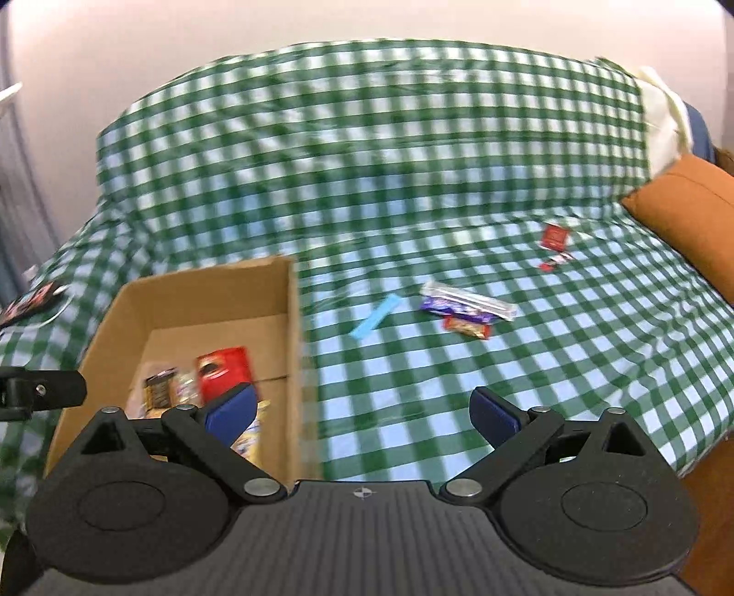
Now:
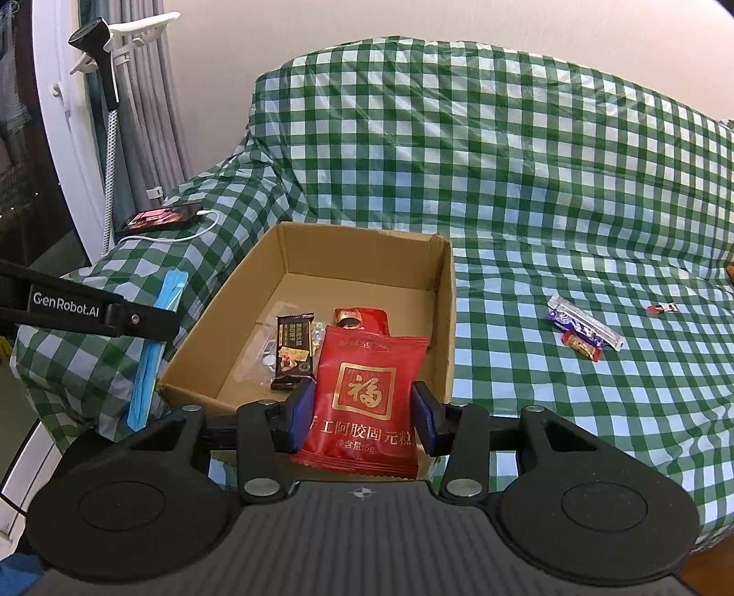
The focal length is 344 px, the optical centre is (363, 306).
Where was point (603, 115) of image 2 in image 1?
[450, 83]
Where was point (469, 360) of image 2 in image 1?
[341, 375]
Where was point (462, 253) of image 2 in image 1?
[323, 263]
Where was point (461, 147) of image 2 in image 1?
[302, 155]
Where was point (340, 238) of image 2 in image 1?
[187, 283]
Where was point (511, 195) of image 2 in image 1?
[364, 190]
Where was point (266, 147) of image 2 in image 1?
[117, 203]
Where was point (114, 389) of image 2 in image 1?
[20, 488]
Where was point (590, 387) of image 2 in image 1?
[485, 369]
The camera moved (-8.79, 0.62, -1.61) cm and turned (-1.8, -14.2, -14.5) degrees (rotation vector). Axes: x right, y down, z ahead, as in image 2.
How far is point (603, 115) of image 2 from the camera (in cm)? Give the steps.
Same point in image 1: (450, 83)
Lens distortion: too large to triangulate
Depth ≈ 52.2 cm
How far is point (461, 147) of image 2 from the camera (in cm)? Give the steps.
Same point in image 1: (302, 155)
Lens distortion: too large to triangulate
Depth ≈ 63.5 cm
